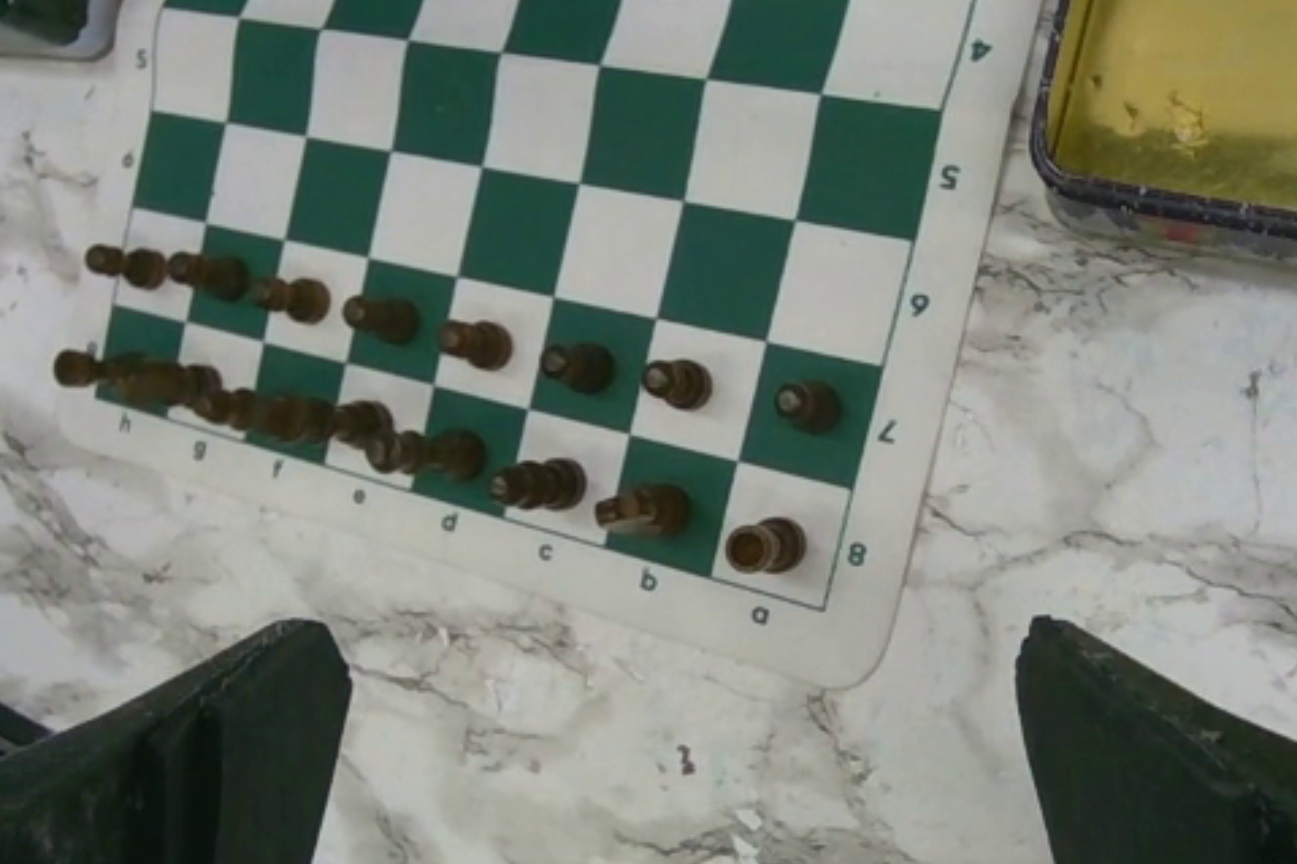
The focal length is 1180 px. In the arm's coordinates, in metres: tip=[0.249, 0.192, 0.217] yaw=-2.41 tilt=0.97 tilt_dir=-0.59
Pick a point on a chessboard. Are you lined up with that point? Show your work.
Chessboard: at (561, 123)
Going straight down, the gripper lands at: (942, 595)
Error right in the picture ≈ -0.118 m
Error up in the picture ≈ 0.152 m
Picture right, in the arm's axes = (cos(yaw), sin(yaw)) = (cos(-2.41), sin(-2.41)) = (-0.744, -0.668)
Picture up, in the arm's axes = (-sin(yaw), cos(yaw)) = (0.668, -0.744)
Move = error right * picture right + error up * picture up = -0.118 * (-0.744, -0.668) + 0.152 * (0.668, -0.744) = (0.189, -0.034) m
New position = tip + move = (0.249, 0.192) + (0.189, -0.034) = (0.438, 0.158) m
Distance to move = sqrt(0.189^2 + (-0.034)^2) = 0.192 m
Lined up (within 0.02 m)? 0.192 >= 0.02, so no
